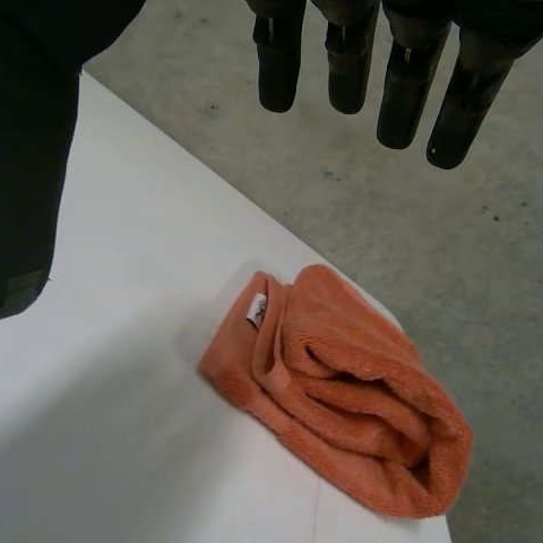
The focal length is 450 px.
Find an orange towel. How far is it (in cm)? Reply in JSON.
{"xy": [344, 391], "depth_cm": 30.8}
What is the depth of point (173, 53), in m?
0.660
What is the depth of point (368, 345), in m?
0.327
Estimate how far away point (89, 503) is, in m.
0.198
